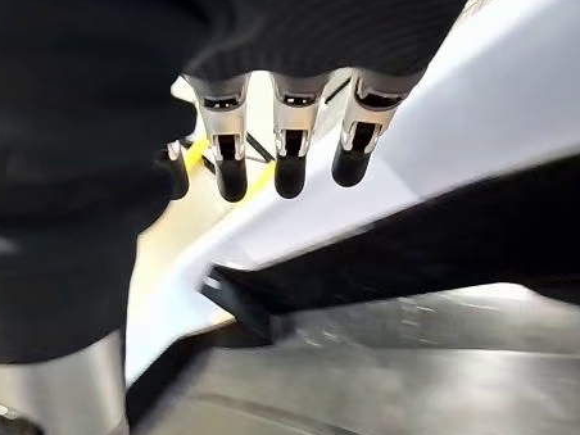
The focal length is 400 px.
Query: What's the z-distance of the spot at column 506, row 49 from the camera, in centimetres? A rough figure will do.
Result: Approximately 17cm.
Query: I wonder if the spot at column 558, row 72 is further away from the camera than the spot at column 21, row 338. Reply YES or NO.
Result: YES
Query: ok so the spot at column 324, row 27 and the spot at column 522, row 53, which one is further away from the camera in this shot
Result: The spot at column 522, row 53, I'd say.
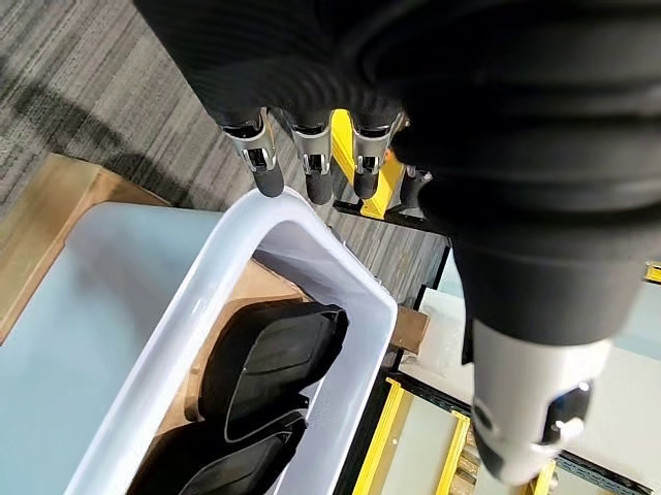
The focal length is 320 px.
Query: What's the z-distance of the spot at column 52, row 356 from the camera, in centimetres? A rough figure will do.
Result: Approximately 34cm.
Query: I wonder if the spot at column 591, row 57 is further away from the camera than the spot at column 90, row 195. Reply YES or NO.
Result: NO
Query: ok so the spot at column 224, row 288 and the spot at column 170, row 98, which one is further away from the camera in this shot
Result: The spot at column 170, row 98, I'd say.
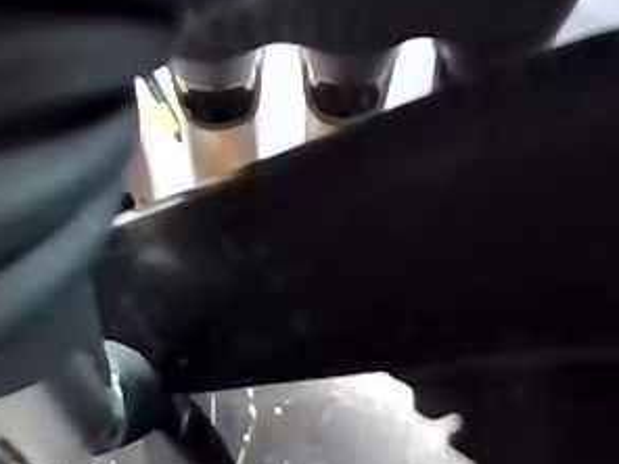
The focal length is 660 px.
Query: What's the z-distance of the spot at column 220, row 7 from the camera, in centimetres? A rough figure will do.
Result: Approximately 8cm.
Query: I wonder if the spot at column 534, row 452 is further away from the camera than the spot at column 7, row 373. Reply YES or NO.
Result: YES
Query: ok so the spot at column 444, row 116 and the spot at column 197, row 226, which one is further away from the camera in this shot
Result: The spot at column 197, row 226, I'd say.
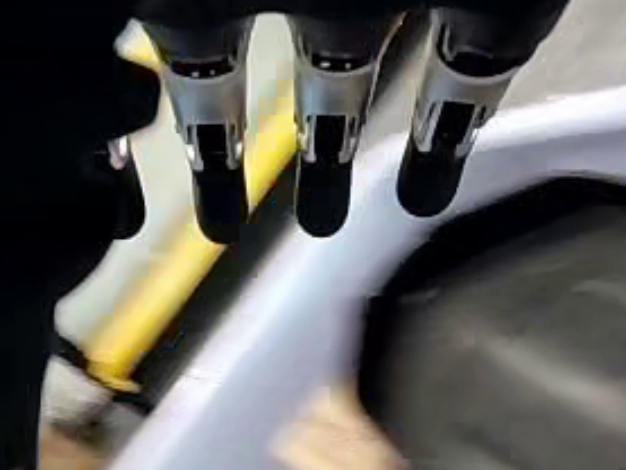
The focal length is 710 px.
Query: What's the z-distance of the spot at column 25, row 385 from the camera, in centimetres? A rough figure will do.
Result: Approximately 7cm.
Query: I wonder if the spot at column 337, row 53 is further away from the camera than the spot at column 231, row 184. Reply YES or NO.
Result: NO
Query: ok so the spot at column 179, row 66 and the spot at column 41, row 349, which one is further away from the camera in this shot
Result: The spot at column 179, row 66, I'd say.
